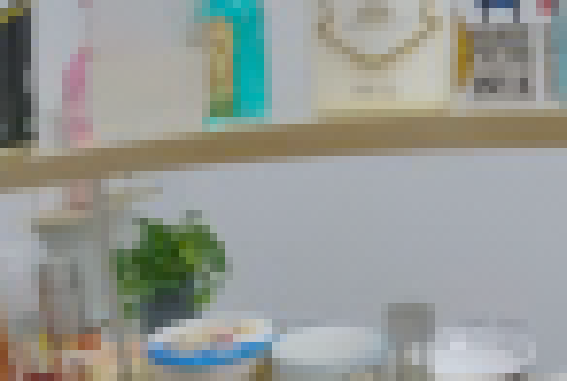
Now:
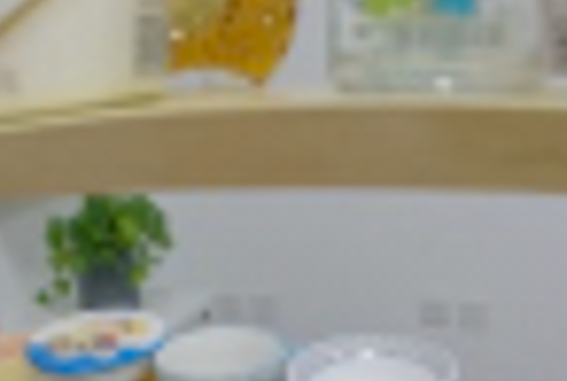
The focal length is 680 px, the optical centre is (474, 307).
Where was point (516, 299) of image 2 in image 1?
[551, 312]
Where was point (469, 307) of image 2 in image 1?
[507, 321]
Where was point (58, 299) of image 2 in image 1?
[127, 320]
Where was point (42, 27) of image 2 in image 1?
[410, 64]
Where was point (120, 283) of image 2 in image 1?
[183, 306]
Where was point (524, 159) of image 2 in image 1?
out of view
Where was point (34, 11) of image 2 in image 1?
[405, 54]
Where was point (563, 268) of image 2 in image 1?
out of view
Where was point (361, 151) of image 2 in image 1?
out of view
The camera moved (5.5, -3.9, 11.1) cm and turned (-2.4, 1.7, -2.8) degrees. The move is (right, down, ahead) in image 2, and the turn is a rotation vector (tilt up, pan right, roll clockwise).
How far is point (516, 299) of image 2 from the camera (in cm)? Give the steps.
Match in image 1: (551, 312)
Lens distortion: small
Corrected for the turn = (551, 312) rotated by (2.4, -1.7, 2.8) degrees = (531, 287)
Shift in x = 531 - 516 = 15 px
Pixels from centre = 531 - 474 = 57 px
Depth = (focal length * move right - pixels from centre * move ahead) / shift = (680 * 5.5 - 57 * 11.1) / 15 = (3740 - 632.7) / 15 = 3107.3 / 15 = 207.2 cm
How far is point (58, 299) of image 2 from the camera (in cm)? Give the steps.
Match in image 1: (127, 320)
Lens distortion: too large to triangulate
Depth ~ 130.5 cm
